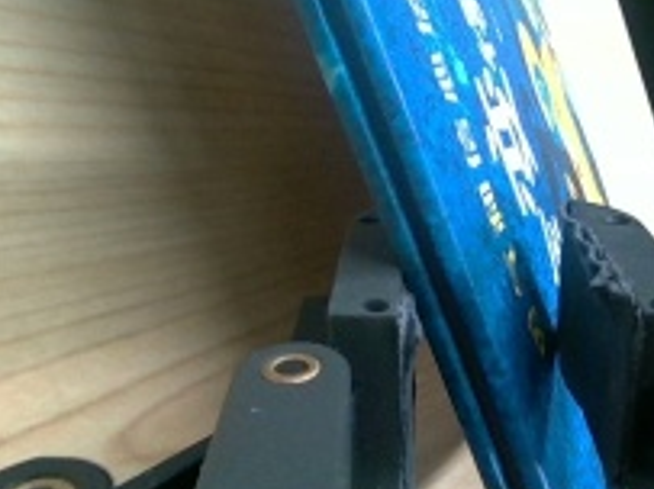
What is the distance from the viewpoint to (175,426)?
0.12m

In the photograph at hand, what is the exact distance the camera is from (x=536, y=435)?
0.09 m

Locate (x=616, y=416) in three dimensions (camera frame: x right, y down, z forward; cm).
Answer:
(3.4, 2.0, 7.9)

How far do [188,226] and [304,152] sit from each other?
4.2cm

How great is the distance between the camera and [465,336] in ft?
0.28

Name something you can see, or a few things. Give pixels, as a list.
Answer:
- book (478, 107)

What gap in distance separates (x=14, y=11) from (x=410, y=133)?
0.221ft

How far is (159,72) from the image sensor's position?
13.4 cm

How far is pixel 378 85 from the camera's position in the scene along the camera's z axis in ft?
0.28

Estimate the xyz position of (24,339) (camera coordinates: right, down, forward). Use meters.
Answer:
(-0.041, 0.013, 0.102)

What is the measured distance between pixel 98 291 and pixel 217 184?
35 millimetres

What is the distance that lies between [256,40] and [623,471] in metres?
0.12

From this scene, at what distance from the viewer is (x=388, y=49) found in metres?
0.09

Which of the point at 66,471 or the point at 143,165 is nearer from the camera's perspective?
the point at 66,471

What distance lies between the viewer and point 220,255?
13.5 cm

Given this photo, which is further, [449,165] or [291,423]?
[449,165]

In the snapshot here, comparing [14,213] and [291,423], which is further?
[14,213]

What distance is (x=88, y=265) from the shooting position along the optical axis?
0.11 meters
